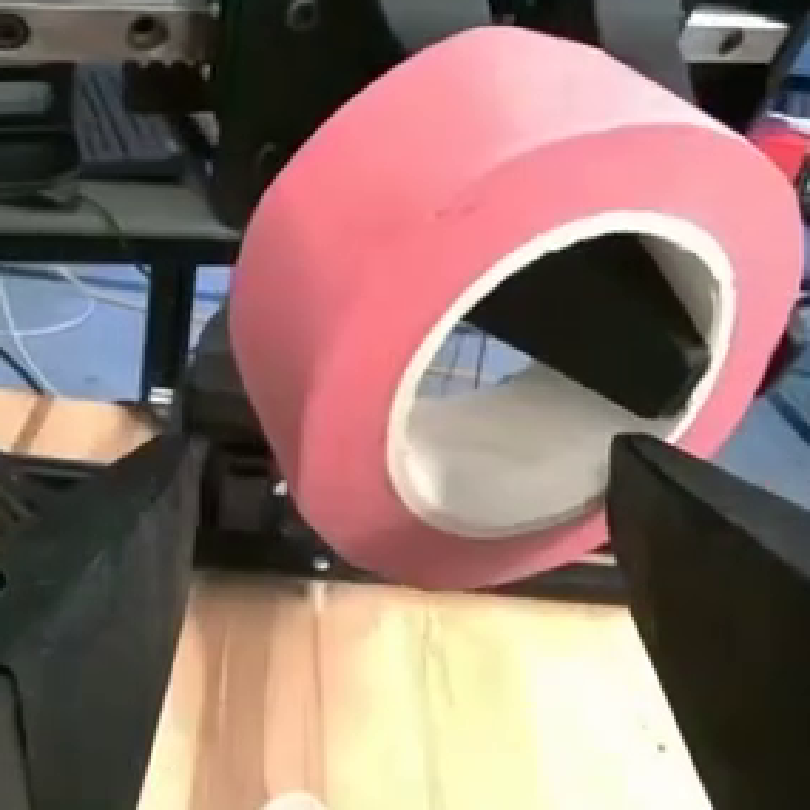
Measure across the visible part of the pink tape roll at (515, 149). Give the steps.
Real span: about 5.5 cm
Opposite edges: (299, 508), (694, 112)
Span in the image = sqrt((694 - 299)^2 + (508 - 112)^2) = 559 px
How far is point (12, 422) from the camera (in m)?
0.71
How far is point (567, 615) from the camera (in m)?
0.61
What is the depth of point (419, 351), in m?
0.09
